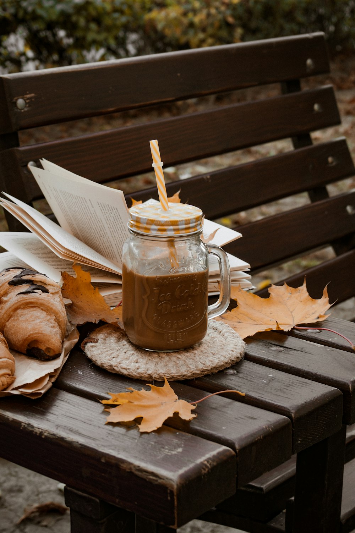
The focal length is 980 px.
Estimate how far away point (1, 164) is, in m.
1.35
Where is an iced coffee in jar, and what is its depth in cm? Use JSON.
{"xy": [169, 278], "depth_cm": 92.8}
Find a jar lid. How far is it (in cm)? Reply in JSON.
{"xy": [165, 219], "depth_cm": 91.1}
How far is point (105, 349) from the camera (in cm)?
96.0
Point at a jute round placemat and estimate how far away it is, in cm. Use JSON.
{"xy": [164, 362], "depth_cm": 93.7}
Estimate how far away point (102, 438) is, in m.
0.82
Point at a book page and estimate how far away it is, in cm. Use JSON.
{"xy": [87, 212], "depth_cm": 110.5}
